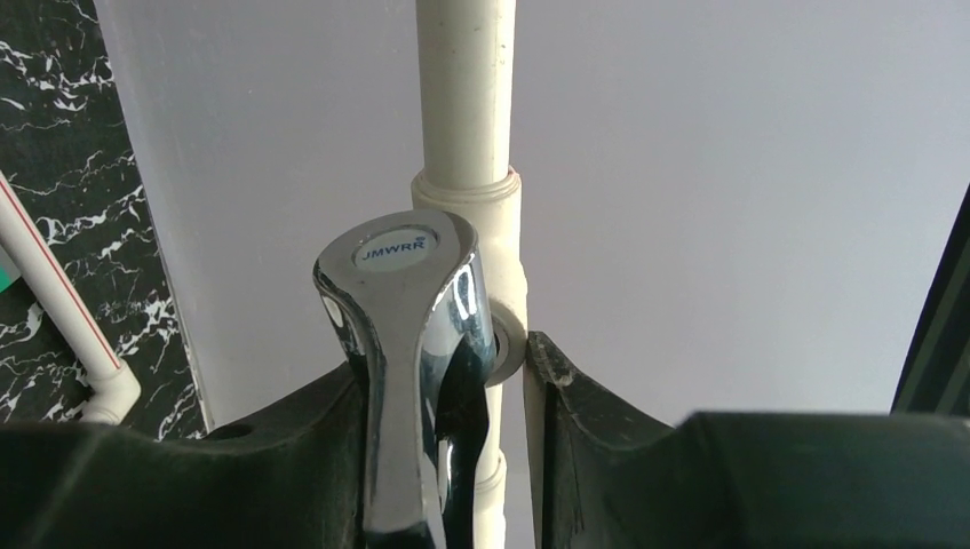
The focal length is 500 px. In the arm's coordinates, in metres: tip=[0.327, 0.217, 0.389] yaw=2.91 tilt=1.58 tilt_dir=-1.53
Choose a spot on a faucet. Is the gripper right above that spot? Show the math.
Faucet: at (398, 277)
Going straight down, the gripper lands: left of the image
Gap right in the image ≈ -0.046 m (measured parallel to the ground, though from here the point appears right of the landing spot)
Gap up in the image ≈ -0.036 m
Image right, in the arm's axes = (cos(yaw), sin(yaw)) = (cos(2.91), sin(2.91)) = (-0.973, 0.230)
Image up, in the arm's axes = (-sin(yaw), cos(yaw)) = (-0.230, -0.973)
Move = gap right × image right + gap up × image up = -0.046 × (-0.973, 0.230) + (-0.036) × (-0.230, -0.973) = (0.053, 0.024) m
Goal = tip + move = (0.327, 0.217) + (0.053, 0.024) = (0.380, 0.241) m
Length of the move = √(0.053² + 0.024²) = 0.058 m
Lined up (within 0.02 m)? 0.058 ≥ 0.02, so no
